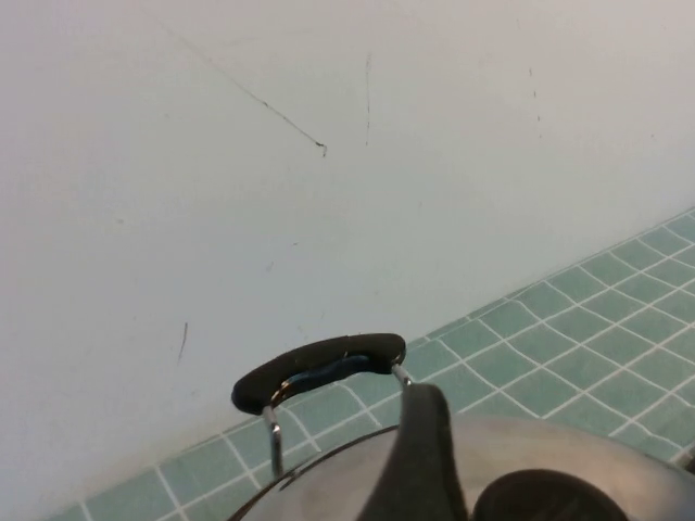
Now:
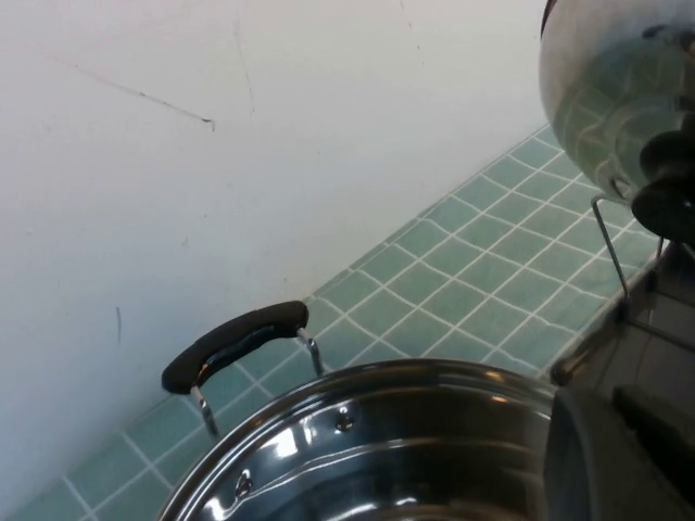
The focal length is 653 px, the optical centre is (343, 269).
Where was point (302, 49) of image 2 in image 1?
[426, 93]
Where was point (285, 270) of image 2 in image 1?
[361, 322]
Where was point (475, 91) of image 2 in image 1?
[586, 177]
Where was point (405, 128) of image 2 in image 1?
[511, 199]
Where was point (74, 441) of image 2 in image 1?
[109, 460]
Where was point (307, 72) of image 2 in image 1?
[427, 117]
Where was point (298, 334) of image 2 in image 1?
[392, 371]
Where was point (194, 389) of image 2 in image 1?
[267, 409]
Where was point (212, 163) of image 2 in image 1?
[314, 190]
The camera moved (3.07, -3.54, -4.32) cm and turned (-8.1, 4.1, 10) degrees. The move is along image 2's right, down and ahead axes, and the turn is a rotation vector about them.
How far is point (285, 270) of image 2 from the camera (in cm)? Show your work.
Match in image 1: (361, 322)
Lens distortion: small
With the camera's turn undone = (361, 322) rotated by (8.1, -4.1, -10) degrees = (315, 230)
Parallax in y = 230 − 270 = -40 px
Pixels from centre = 230 − 269 = -39 px
Depth = (focal length × move down − pixels from centre × move ahead) / parallax = (653 × (-3.54) − (-39) × (-4.32)) / (-40) = (-2311.62 − 168.48) / (-40) = -2480.1 / (-40) = 62.0 cm
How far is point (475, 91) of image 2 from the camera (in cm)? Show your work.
Match in image 1: (586, 177)
Lens distortion: small
With the camera's turn undone = (586, 177) rotated by (8.1, -4.1, -10) degrees = (514, 46)
Parallax in y = 46 − 91 = -45 px
Pixels from centre = 46 − 269 = -223 px
Depth = (focal length × move down − pixels from centre × move ahead) / parallax = (653 × (-3.54) − (-223) × (-4.32)) / (-45) = (-2311.62 − 963.36) / (-45) = -3274.98 / (-45) = 72.8 cm
